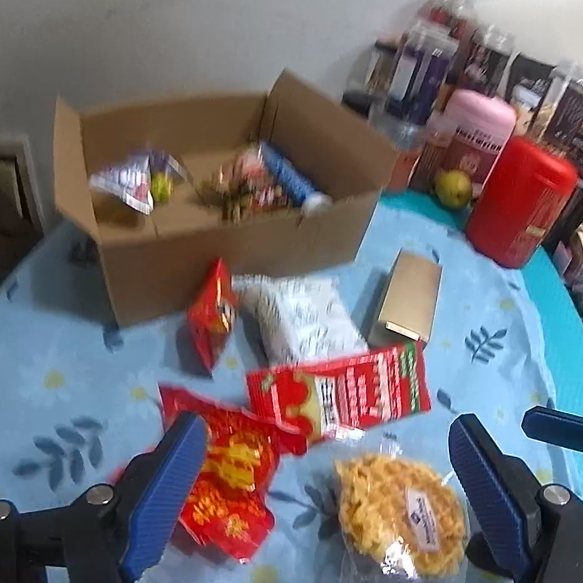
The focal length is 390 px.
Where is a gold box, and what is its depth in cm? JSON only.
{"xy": [410, 297], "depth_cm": 31.0}
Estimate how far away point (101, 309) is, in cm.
26.7
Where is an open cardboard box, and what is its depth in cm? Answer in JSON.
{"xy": [225, 239], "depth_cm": 25.0}
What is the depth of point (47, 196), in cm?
71.0
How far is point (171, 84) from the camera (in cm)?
55.2
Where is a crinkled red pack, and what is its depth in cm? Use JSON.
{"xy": [232, 471], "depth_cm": 19.2}
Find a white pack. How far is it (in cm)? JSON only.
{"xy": [300, 315], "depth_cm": 26.0}
